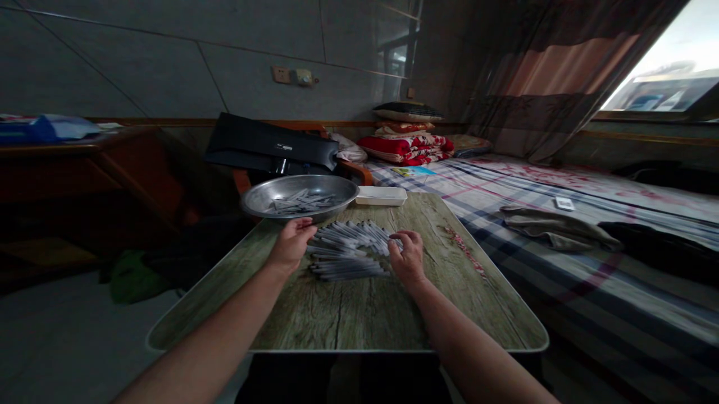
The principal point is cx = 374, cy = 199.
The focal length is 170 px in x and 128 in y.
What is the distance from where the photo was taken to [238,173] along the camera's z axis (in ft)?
2.965

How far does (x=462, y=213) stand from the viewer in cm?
72.9

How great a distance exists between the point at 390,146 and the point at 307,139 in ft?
1.962

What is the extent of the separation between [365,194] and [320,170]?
47.9 centimetres

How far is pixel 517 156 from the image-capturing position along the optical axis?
1855 millimetres

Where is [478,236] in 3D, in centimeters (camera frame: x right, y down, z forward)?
(38.1, 17.9, 63.7)

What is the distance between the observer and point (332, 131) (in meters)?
1.328

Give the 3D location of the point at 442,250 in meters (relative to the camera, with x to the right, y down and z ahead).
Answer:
(0.189, 0.188, 0.485)

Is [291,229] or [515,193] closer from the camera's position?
[291,229]

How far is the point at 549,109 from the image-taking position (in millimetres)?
1475

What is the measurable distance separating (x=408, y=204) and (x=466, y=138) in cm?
161.2

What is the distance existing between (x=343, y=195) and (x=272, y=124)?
94.8 cm

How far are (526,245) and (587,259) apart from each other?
0.150 m

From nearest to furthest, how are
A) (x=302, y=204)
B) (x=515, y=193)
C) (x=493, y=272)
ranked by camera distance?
(x=493, y=272)
(x=302, y=204)
(x=515, y=193)

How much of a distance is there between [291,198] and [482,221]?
2.486 ft

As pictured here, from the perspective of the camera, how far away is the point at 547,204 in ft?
2.709

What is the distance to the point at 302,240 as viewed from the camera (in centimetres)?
32.0

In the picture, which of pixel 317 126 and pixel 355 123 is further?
pixel 355 123

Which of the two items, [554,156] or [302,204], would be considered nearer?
[302,204]

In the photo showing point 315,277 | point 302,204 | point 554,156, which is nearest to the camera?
point 315,277

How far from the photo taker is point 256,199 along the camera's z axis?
59.3cm

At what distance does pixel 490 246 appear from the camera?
60.9 centimetres

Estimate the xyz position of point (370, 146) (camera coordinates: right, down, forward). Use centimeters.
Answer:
(-3.1, -53.4, 133.2)
